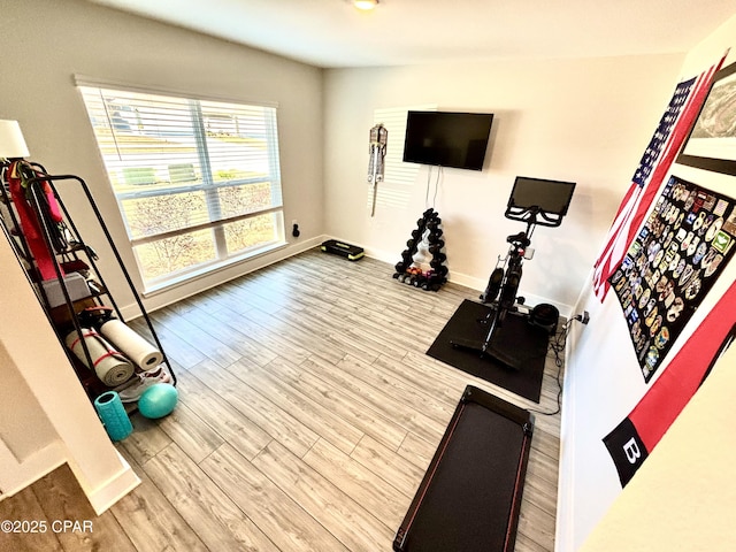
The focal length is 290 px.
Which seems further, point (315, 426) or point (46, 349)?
point (315, 426)

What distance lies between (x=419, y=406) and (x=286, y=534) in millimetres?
1053

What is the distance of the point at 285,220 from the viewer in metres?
4.07

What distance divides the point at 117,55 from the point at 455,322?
3562mm

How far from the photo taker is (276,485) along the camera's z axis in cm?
157

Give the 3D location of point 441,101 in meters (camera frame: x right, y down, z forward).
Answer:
(0.79, -1.88, 3.18)

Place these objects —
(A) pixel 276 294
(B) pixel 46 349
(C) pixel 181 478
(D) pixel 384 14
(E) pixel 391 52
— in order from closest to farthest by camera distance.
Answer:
(B) pixel 46 349 < (C) pixel 181 478 < (D) pixel 384 14 < (E) pixel 391 52 < (A) pixel 276 294

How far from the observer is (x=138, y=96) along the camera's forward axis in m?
2.38

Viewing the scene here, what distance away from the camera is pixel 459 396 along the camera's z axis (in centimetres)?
217

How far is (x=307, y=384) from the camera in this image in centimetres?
219

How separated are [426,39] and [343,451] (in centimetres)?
298

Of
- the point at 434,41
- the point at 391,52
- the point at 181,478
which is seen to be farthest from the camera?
the point at 391,52

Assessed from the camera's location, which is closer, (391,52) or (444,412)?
(444,412)

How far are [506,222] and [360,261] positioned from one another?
197cm

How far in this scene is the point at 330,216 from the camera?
181 inches

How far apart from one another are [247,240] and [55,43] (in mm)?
2187

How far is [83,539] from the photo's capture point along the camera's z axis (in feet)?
4.38

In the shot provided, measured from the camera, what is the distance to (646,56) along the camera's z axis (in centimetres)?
228

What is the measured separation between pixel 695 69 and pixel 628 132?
64 centimetres

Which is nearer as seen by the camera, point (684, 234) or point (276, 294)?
point (684, 234)

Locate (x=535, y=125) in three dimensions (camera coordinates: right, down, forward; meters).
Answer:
(1.60, -1.43, 2.82)

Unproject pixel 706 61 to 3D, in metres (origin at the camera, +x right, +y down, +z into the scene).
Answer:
(1.96, -1.24, 1.71)

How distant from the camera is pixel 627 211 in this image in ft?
7.23
